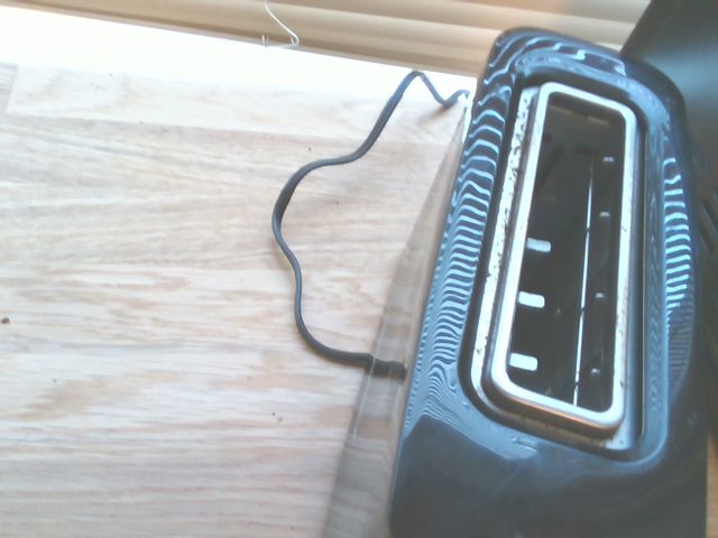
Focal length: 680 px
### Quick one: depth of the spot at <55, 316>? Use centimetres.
34.5 cm

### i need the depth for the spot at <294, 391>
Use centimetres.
34.9 cm

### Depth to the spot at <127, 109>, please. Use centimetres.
42.3 cm

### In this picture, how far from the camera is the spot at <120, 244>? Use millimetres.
373 mm

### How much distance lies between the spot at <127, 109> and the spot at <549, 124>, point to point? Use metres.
0.276 m

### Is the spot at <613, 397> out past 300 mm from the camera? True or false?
False

